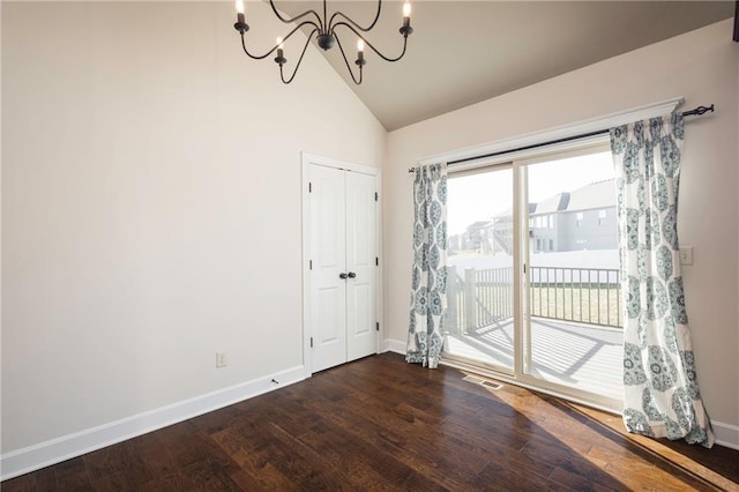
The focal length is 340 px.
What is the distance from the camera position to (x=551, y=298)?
3.08m

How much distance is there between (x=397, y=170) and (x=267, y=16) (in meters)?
2.01

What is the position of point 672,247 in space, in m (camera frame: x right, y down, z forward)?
(2.02, 0.01, 2.27)

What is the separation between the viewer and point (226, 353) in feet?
9.36

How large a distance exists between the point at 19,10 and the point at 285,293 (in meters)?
2.55

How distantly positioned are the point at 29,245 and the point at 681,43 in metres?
4.39

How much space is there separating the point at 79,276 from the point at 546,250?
3567 millimetres

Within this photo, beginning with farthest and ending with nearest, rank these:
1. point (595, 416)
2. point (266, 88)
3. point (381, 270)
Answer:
point (381, 270) → point (266, 88) → point (595, 416)

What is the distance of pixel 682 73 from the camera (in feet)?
7.62

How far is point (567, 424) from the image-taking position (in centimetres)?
245

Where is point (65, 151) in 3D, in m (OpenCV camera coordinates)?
(-1.92, -0.59, 2.15)

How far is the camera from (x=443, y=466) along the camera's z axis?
2021 mm

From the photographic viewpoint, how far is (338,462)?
207 cm

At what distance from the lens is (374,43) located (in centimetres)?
315

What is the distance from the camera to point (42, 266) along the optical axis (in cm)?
208

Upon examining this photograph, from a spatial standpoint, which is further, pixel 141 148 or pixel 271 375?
pixel 271 375

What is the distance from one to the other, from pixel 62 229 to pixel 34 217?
0.15 metres

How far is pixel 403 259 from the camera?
4.06 metres

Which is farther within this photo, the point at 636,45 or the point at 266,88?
the point at 266,88

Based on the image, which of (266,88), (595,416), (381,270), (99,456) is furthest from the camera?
(381,270)

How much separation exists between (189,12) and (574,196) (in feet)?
11.3

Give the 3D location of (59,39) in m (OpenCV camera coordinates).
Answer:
(-1.94, -1.29, 2.13)

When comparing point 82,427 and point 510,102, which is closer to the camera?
point 82,427
